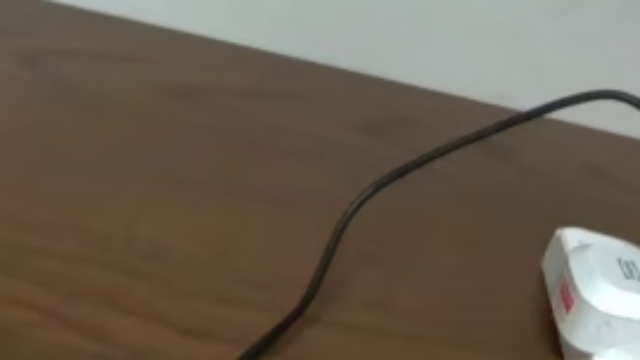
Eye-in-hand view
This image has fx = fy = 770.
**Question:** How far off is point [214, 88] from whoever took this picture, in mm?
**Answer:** Close to 550 mm.

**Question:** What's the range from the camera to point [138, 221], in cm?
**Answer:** Somewhere near 40.5 cm.

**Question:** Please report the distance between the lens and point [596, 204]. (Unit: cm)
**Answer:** Approximately 50.2 cm.

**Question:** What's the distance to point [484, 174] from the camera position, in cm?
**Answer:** Approximately 51.1 cm.

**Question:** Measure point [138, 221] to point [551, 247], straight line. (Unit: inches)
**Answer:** Just about 8.7 in.

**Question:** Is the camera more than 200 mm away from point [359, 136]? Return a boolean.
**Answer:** True

